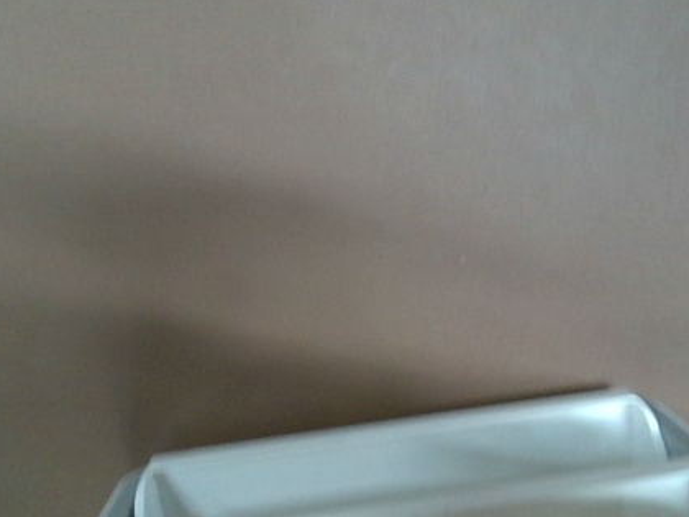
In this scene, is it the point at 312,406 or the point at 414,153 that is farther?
the point at 312,406

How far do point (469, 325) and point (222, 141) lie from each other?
0.150 metres

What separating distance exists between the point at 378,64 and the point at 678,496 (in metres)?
0.225

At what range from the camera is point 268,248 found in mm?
308

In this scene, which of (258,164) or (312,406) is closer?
(258,164)

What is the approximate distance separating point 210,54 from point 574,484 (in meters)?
0.241

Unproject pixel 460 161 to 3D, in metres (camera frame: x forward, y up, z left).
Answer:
(0.303, 0.045, -0.055)

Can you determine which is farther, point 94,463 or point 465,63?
point 94,463

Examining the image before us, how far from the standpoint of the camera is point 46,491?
12.99 inches

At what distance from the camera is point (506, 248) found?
1.030 ft

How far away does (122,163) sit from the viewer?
0.295 m

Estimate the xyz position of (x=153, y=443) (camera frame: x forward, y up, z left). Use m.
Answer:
(0.327, -0.097, 0.100)

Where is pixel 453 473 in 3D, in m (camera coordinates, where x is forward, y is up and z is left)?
(0.318, -0.110, -0.056)

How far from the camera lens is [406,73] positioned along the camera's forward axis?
0.293 meters

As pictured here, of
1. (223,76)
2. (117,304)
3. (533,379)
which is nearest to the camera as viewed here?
(223,76)

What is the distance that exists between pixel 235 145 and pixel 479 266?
131mm

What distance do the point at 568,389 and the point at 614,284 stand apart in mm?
60

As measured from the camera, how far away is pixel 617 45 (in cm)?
29.5

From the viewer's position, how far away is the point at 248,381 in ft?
1.057

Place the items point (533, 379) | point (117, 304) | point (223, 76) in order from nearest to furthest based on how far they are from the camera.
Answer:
1. point (223, 76)
2. point (117, 304)
3. point (533, 379)

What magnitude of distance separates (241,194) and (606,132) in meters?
0.175

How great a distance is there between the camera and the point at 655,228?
1.035ft

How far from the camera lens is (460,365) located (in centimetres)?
32.6
